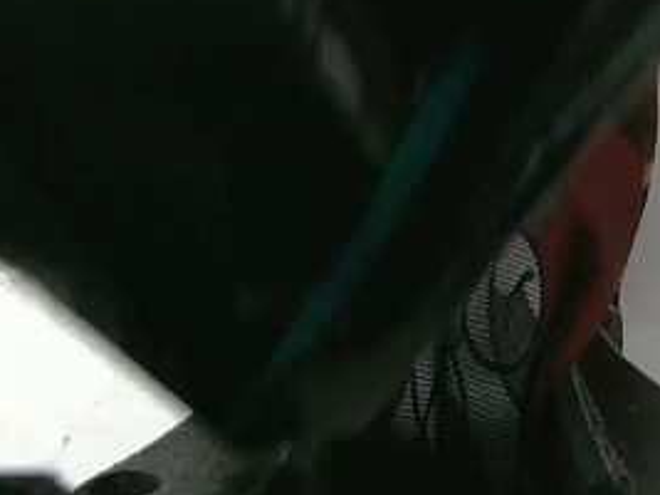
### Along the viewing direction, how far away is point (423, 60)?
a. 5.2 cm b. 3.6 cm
a

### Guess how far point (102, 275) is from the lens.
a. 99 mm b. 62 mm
b

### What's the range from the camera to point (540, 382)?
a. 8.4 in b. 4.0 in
b

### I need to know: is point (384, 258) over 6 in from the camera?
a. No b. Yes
a

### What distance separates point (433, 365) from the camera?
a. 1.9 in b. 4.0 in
b

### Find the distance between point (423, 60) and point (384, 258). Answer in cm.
1.6 cm.

